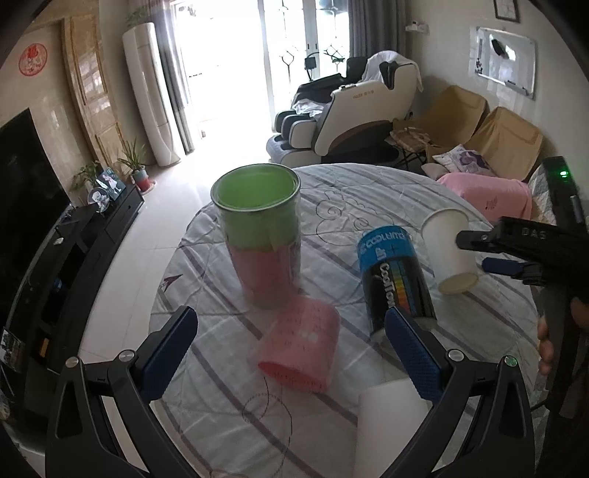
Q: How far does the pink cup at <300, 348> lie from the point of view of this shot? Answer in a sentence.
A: From where the picture was taken, the pink cup at <300, 348> is about 14.6 centimetres away.
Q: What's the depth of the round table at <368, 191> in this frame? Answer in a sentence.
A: The distance from the camera to the round table at <368, 191> is 36.0 centimetres.
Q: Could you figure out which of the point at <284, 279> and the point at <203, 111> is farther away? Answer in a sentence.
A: In terms of distance to the camera, between the point at <284, 279> and the point at <203, 111> the larger belongs to the point at <203, 111>.
